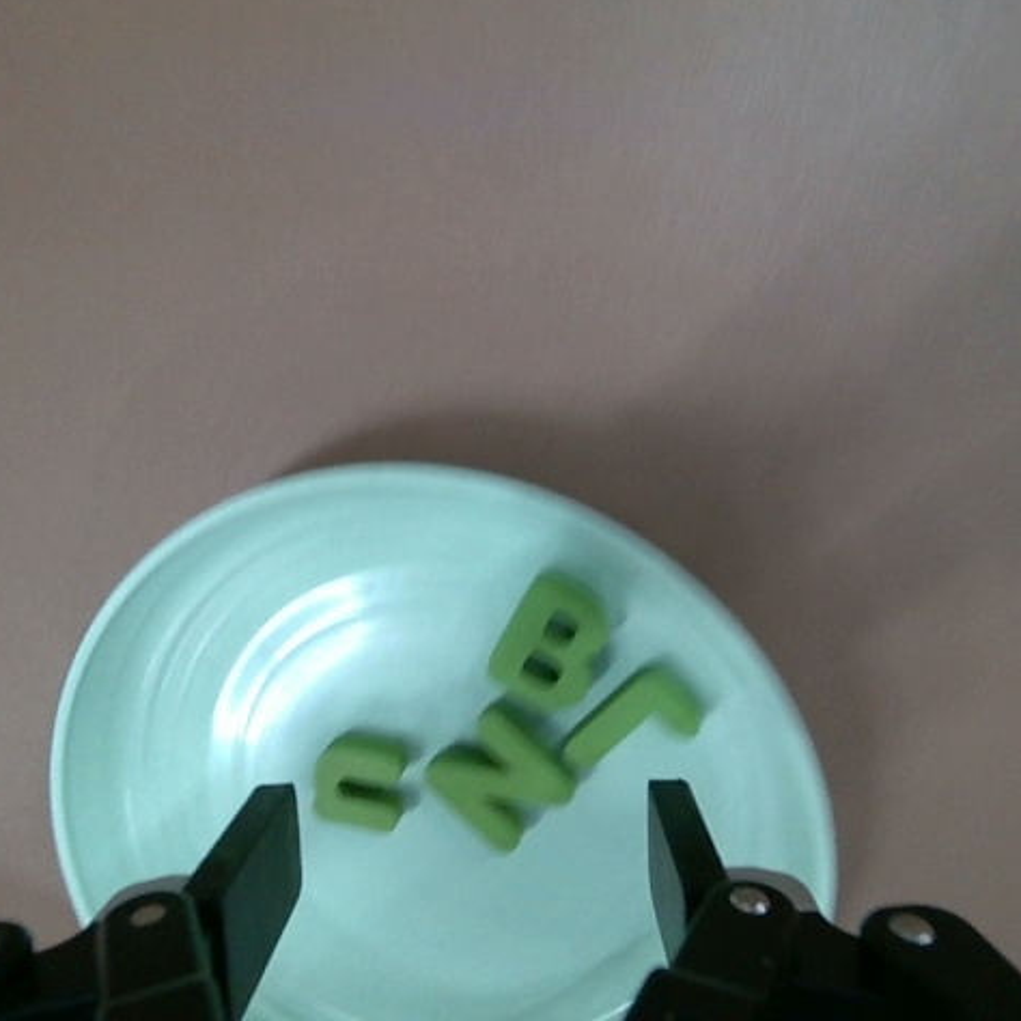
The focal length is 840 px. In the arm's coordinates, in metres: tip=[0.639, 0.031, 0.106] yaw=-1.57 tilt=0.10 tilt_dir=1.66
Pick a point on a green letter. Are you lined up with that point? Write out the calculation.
Green letter: pixel (550, 645)
Going straight down, the gripper lands at: (512, 692)
Offset right in the picture ≈ 0.012 m
Offset up in the picture ≈ 0.017 m
Picture right, in the arm's axes = (cos(yaw), sin(yaw)) = (cos(-1.57), sin(-1.57)) = (0.001, -1.000)
Picture up, in the arm's axes = (-sin(yaw), cos(yaw)) = (1.000, 0.001)
Move = offset right · picture right + offset up · picture up = 0.012 · (0.001, -1.000) + 0.017 · (1.000, 0.001) = (0.017, -0.012) m
Goal = tip + move = (0.639, 0.031) + (0.017, -0.012) = (0.656, 0.019) m
Distance to move = √(0.017² + (-0.012)²) = 0.021 m
Lined up (within 0.02 m)? 0.021 ≥ 0.02, so no
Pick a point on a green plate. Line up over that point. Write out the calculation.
Green plate: pixel (397, 558)
Going straight down, the gripper lands at: (512, 692)
Offset right in the picture ≈ -0.029 m
Offset up in the picture ≈ 0.039 m
Picture right, in the arm's axes = (cos(yaw), sin(yaw)) = (cos(-1.57), sin(-1.57)) = (0.001, -1.000)
Picture up, in the arm's axes = (-sin(yaw), cos(yaw)) = (1.000, 0.001)
Move = offset right · picture right + offset up · picture up = -0.029 · (0.001, -1.000) + 0.039 · (1.000, 0.001) = (0.039, 0.029) m
Goal = tip + move = (0.639, 0.031) + (0.039, 0.029) = (0.678, 0.060) m
Distance to move = √(0.039² + 0.029²) = 0.049 m
Lined up to begin with (within 0.02 m)? 0.049 ≥ 0.02, so no
